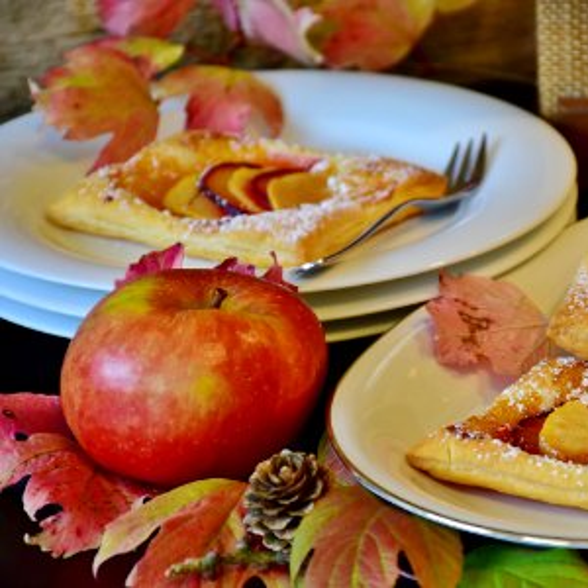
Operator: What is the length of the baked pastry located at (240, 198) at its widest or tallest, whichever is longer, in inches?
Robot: Best guess, 5.3 inches.
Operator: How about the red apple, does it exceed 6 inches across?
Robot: no
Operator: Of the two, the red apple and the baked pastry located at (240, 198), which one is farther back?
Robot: Looks like the baked pastry.
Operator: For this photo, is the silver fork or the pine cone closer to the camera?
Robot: Going with the pine cone.
